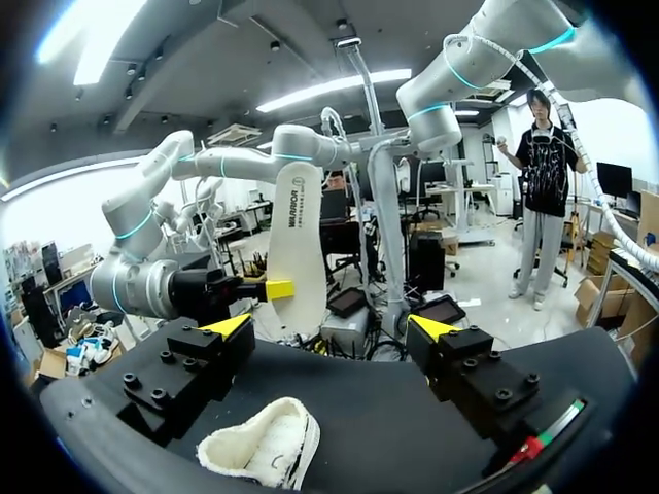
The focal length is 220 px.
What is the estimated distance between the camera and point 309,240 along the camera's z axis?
300 mm

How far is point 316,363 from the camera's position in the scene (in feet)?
1.160

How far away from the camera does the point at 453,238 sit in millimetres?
2527

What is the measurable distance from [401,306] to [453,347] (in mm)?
1164

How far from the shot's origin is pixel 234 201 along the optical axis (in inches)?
226.15

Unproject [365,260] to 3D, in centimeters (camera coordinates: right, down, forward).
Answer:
(18.5, 10.8, 119.2)

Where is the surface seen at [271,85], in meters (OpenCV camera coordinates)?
(-1.253, -3.237, 3.558)

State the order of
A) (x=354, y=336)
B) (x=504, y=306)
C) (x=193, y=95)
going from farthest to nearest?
(x=193, y=95) > (x=504, y=306) > (x=354, y=336)

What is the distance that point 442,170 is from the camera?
11.322 ft

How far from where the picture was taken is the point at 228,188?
217.56 inches

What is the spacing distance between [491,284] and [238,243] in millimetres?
3397

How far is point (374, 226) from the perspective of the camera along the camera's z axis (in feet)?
4.822

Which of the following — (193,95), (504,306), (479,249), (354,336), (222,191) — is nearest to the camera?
(354,336)

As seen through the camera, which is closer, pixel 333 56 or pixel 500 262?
pixel 500 262

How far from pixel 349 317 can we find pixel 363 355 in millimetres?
245

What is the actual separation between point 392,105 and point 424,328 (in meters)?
5.538

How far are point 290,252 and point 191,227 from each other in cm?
190.4

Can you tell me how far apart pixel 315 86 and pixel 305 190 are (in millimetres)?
3277

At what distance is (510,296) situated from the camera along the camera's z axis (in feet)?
4.577

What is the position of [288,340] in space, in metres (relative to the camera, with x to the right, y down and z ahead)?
(-0.305, 0.705, 1.420)

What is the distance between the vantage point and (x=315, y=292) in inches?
11.73

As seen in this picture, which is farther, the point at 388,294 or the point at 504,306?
the point at 504,306

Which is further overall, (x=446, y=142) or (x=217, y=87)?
(x=217, y=87)
